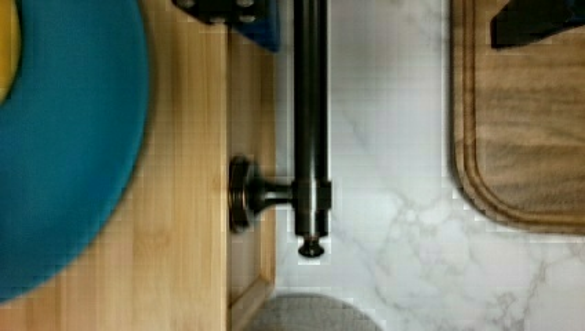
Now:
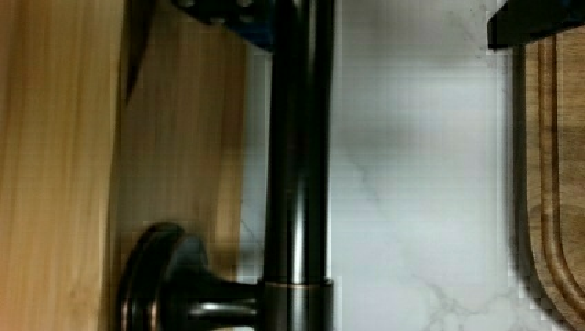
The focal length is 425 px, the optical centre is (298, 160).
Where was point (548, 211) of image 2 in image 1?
[468, 142]
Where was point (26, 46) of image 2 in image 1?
[180, 67]
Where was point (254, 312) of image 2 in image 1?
[291, 197]
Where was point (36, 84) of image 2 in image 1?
[187, 86]
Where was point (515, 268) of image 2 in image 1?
[451, 180]
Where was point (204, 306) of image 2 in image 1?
[267, 194]
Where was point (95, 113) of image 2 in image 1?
[217, 98]
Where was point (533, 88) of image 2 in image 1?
[459, 64]
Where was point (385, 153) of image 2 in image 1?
[367, 112]
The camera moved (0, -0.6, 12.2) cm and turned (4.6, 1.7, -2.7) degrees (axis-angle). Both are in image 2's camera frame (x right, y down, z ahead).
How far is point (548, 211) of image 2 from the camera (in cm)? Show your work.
Match in image 1: (468, 142)
Lens distortion: small
With the camera's turn undone = (468, 142) rotated by (-4.6, -1.7, 2.7) degrees = (453, 184)
Disparity in x = 453 - 548 = -95 px
Pixels from centre = 453 - 298 = 155 px
Depth = (focal length * move right - pixels from centre * move ahead) / disparity = (425 * 0 - 155 * 12.2) / (-95) = (0 - 1891) / (-95) = -1891 / (-95) = 19.9 cm
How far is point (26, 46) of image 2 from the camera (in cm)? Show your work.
Match in image 1: (180, 67)
Lens distortion: small
With the camera's turn undone = (180, 67) rotated by (-4.6, -1.7, 2.7) degrees = (172, 96)
Disparity in x = 172 - 26 = 146 px
Pixels from centre = 172 - 298 = -126 px
Depth = (focal length * move right - pixels from centre * move ahead) / disparity = (425 * 0 - (-126) * 12.2) / 146 = (0 - (-1537.2)) / 146 = 1537.2 / 146 = 10.5 cm
